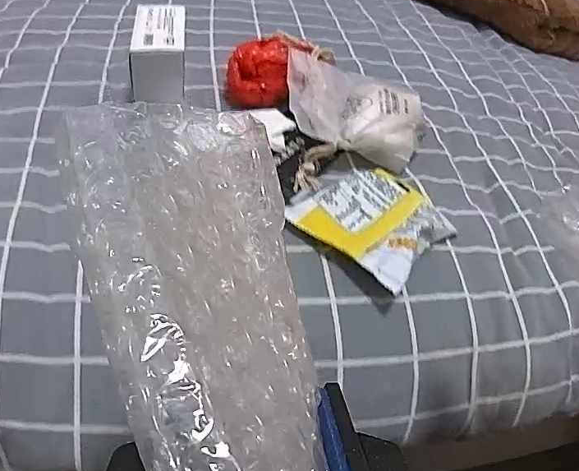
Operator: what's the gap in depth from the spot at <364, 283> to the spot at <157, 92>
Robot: 5.9 centimeters.
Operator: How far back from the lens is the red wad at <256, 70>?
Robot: 39.2 centimeters.
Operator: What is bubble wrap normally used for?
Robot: It is used to cushion and protect fragile items during packing or shipping.
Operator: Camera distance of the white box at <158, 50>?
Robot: 33.7 centimeters.
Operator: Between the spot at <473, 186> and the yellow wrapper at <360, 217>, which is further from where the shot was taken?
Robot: The spot at <473, 186>.
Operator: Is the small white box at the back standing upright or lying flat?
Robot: Standing upright
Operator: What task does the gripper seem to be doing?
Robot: It seems to be handling a piece of bubble wrap above a bed-like surface with small items on it.
